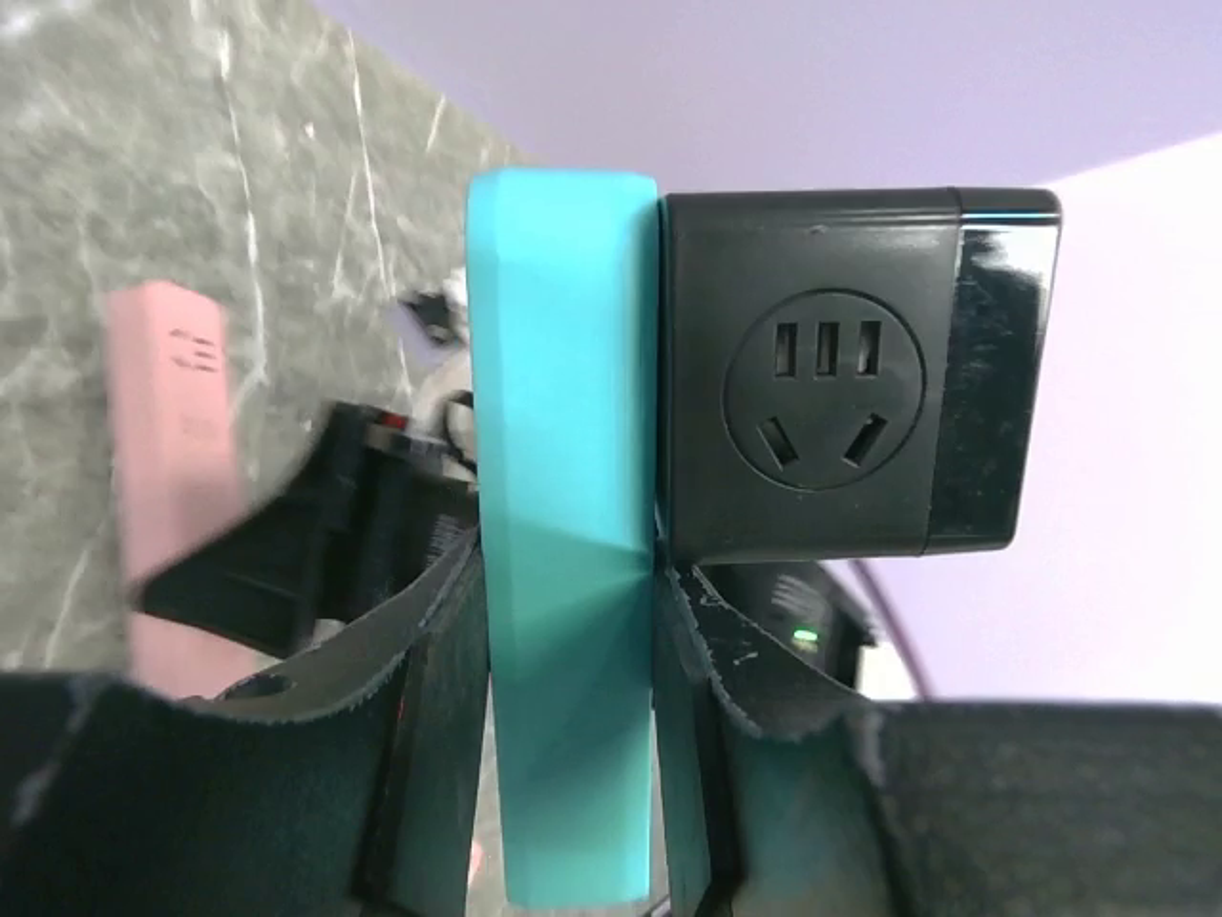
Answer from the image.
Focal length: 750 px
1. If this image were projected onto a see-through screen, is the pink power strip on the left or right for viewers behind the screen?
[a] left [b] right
b
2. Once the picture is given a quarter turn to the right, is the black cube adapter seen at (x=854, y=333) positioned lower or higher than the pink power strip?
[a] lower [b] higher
a
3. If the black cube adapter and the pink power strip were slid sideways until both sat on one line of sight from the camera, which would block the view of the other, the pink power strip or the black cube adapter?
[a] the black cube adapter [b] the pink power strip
a
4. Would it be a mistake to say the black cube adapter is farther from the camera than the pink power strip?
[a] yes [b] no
a
